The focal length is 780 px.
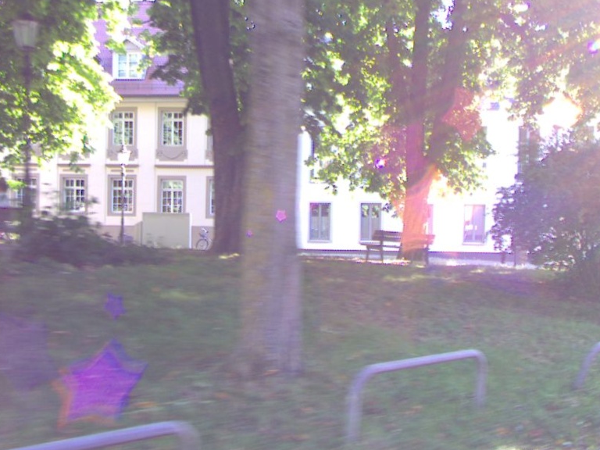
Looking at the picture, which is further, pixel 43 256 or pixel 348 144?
pixel 348 144

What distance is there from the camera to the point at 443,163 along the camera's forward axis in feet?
80.2

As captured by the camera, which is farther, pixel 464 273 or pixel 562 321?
pixel 464 273

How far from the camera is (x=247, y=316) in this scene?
6.11 meters

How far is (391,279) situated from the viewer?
1400 centimetres

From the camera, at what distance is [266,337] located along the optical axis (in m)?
5.97

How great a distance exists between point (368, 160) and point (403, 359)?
1983cm

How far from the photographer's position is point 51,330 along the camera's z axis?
6.14 m

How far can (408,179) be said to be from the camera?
2516 centimetres

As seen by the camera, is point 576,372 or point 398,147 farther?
point 398,147

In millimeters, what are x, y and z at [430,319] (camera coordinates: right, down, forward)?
(1530, 1095, 9530)

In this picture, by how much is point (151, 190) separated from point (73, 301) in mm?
32439

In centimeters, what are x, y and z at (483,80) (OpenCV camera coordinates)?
(586, -450, 2612)

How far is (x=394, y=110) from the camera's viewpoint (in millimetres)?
24820

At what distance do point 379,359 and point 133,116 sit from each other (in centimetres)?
3414

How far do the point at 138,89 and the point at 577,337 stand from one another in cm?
3218

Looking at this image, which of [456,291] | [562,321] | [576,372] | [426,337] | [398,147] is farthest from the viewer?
[398,147]

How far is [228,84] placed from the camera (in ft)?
83.4

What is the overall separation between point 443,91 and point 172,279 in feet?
57.0

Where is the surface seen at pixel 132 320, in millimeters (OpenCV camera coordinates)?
(-1539, 844, 6966)

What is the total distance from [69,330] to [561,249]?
1040cm

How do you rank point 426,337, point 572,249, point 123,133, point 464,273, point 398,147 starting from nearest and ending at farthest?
point 426,337 → point 572,249 → point 464,273 → point 398,147 → point 123,133

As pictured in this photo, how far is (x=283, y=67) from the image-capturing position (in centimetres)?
602
